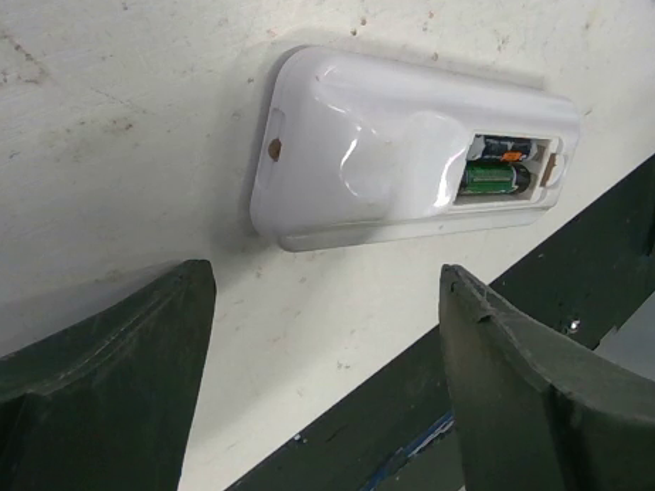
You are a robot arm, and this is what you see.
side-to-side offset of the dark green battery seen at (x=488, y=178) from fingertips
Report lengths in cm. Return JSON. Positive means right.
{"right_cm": 4.9}

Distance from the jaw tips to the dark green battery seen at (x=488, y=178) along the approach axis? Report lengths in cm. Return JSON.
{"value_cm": 4.6}

